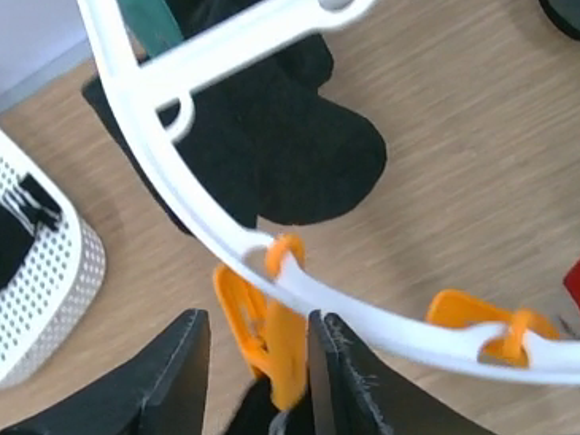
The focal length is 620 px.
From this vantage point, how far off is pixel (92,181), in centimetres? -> 67.1 cm
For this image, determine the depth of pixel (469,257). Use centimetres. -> 53.6 cm
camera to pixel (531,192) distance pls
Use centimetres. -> 53.6 cm
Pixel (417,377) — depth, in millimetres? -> 520 mm
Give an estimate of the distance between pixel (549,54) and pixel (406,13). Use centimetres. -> 13.9 cm
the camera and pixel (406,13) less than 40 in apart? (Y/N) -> Y
